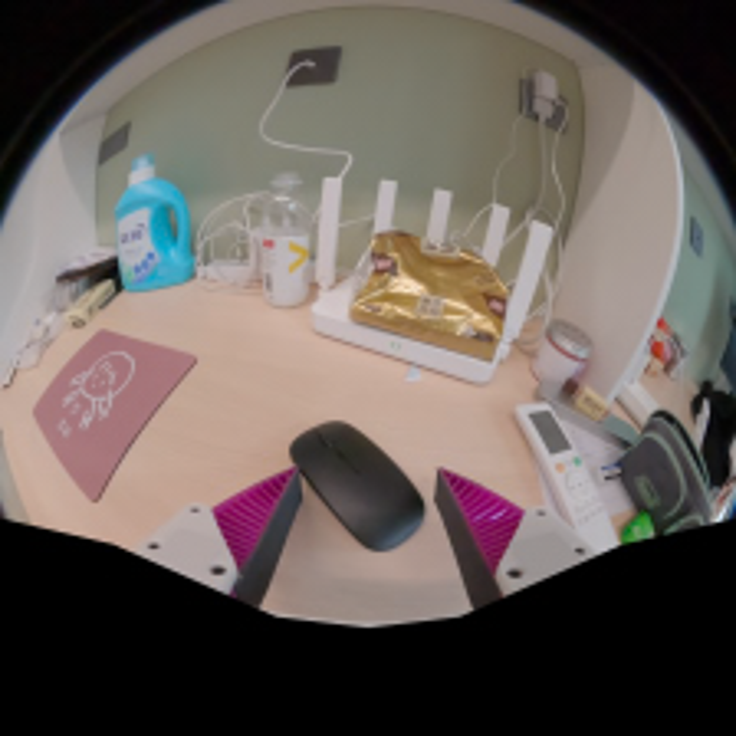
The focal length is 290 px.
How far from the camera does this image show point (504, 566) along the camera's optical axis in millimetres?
65

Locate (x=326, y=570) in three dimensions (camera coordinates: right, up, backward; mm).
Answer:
(-27, -130, -149)

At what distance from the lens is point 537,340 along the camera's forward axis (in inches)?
15.80

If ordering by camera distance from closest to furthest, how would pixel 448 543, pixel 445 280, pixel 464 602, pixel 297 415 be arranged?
pixel 464 602 < pixel 448 543 < pixel 297 415 < pixel 445 280

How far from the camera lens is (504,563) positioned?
6.7 cm

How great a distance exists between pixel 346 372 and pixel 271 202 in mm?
235

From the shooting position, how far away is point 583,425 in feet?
0.845

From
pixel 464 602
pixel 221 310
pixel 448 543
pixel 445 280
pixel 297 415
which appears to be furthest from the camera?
pixel 221 310

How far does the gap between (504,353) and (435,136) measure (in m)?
0.338

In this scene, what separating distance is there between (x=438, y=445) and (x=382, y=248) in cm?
20.6

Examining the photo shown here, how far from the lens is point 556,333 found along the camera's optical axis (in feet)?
0.938

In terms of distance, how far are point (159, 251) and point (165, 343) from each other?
0.228 m

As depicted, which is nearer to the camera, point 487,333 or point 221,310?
point 487,333

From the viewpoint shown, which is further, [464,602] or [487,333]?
[487,333]

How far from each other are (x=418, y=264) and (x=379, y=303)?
0.192ft

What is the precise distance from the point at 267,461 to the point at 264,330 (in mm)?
188

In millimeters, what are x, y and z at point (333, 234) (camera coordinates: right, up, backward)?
(-42, 160, -321)

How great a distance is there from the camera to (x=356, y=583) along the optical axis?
0.143 m

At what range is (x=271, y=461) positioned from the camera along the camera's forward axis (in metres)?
0.208

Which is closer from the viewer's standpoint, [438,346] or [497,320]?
[497,320]

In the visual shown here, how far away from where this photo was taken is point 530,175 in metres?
0.323

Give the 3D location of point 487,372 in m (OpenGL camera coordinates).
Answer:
(0.126, -0.006, -0.287)

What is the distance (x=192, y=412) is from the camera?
0.756 ft
